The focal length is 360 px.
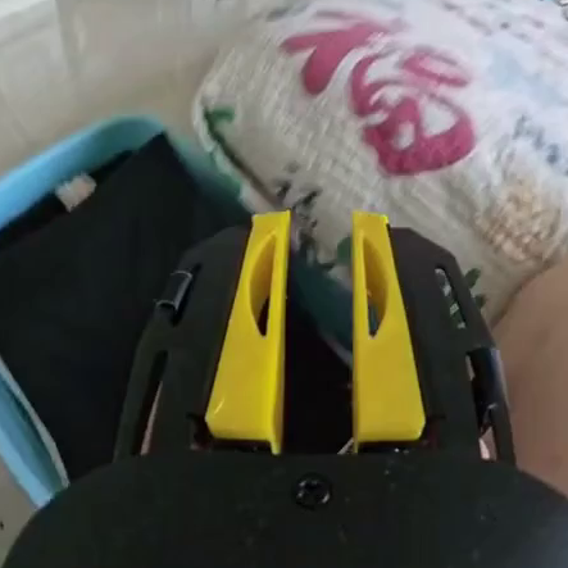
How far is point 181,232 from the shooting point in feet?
1.97

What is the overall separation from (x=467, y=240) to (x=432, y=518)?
453 mm

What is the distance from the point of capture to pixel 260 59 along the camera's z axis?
44.4cm

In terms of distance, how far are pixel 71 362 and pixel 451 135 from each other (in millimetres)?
644

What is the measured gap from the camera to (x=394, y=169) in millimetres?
430

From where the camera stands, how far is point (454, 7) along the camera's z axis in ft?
2.31

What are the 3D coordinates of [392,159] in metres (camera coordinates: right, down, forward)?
(0.139, -0.156, 0.425)

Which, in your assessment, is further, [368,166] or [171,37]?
[171,37]

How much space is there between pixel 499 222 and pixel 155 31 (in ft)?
7.45

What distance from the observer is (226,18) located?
1.96 m

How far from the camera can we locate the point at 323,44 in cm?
42.2

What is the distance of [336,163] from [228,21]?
7.134 feet

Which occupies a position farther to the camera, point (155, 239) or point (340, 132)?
point (155, 239)

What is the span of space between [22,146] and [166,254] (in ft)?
4.17

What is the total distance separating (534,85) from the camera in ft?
1.86

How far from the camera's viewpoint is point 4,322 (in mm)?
514

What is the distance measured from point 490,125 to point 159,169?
1.814ft

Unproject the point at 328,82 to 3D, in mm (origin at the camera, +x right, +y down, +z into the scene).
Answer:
(56, -261, 419)

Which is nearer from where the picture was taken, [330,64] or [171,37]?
[330,64]

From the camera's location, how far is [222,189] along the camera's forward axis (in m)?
0.59

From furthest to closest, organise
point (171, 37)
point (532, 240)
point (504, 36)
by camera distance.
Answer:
1. point (171, 37)
2. point (504, 36)
3. point (532, 240)

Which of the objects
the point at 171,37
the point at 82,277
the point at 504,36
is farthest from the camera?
the point at 171,37

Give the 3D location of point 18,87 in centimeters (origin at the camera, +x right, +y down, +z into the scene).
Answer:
(-143.5, -92.9, 141.8)
